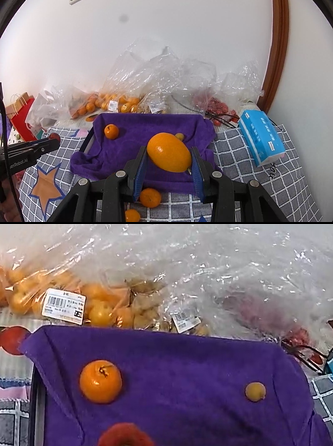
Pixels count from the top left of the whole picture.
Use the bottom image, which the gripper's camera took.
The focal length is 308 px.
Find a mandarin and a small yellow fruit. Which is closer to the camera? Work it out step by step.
Mandarin: pixel (101, 381), depth ≈ 29.4 cm
Small yellow fruit: pixel (256, 390), depth ≈ 35.0 cm
Depths: 29.4 < 35.0
Closer: mandarin
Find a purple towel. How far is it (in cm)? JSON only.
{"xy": [195, 420], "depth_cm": 32.3}
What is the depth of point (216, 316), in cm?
39.1
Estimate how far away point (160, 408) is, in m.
0.325
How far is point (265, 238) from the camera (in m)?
0.307
